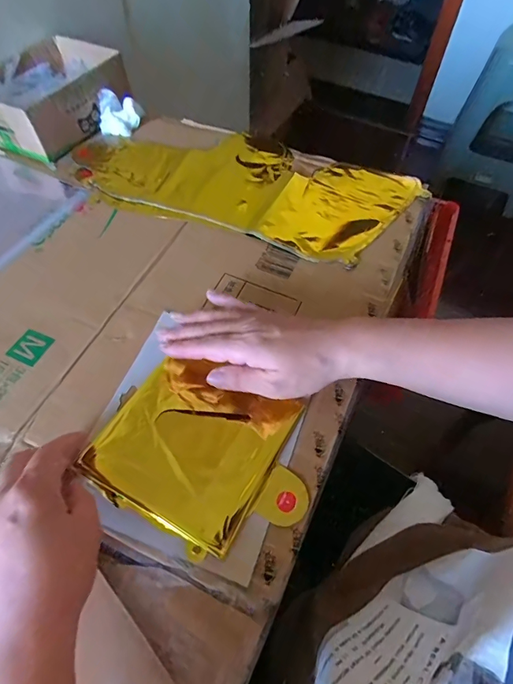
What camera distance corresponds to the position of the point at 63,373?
38.1 cm

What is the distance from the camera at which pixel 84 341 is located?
0.399m

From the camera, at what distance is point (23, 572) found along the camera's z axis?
22.0 cm

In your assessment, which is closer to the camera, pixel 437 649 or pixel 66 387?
pixel 437 649

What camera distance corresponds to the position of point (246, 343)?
318mm

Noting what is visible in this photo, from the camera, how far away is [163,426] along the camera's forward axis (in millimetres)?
347

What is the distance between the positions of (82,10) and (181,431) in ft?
2.657

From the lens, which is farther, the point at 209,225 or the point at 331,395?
the point at 209,225

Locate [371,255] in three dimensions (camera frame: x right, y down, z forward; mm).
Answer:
(132, -99, 472)

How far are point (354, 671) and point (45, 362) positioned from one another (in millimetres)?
353

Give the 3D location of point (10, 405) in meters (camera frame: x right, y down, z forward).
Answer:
(-0.216, 0.056, 0.363)

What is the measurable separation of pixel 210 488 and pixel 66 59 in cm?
67.0

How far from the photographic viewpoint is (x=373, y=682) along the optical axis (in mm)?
276

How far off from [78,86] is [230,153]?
0.218 metres

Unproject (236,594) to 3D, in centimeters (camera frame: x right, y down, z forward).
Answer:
(-1.4, 18.0, 29.4)

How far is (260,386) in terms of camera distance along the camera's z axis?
1.063 feet

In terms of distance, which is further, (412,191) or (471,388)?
(412,191)

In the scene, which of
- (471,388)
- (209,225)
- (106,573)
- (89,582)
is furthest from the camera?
(209,225)

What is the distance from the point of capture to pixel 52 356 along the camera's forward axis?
1.282 feet

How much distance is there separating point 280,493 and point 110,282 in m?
0.275

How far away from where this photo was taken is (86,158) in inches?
22.01

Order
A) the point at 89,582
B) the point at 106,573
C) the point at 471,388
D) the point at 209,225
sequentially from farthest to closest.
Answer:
the point at 209,225
the point at 471,388
the point at 106,573
the point at 89,582

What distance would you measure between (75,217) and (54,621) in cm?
42.5
